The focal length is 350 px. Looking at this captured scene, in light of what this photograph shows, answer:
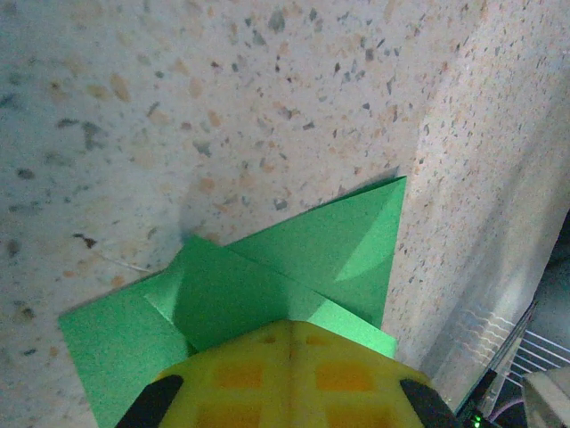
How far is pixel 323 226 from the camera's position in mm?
87

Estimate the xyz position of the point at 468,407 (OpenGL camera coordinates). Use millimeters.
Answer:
(209, -222, -391)

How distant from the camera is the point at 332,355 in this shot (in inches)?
2.82

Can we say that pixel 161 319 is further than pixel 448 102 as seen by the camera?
No

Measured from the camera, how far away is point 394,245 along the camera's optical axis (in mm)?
117

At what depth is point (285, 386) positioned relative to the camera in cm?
6.1

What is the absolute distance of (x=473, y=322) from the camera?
0.271m

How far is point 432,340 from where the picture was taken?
203 mm

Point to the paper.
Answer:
(267, 285)

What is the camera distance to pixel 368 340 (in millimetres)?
120

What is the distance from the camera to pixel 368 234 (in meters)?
0.103

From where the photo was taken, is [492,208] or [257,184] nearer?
[257,184]

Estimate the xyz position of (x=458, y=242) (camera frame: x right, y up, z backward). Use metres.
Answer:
(0.088, -0.014, -0.175)

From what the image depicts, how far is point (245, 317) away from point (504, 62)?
0.145 m

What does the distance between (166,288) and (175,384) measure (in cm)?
1.7

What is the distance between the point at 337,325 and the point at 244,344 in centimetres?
3.9

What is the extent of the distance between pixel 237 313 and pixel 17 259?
0.042 m

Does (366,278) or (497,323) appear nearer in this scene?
(366,278)
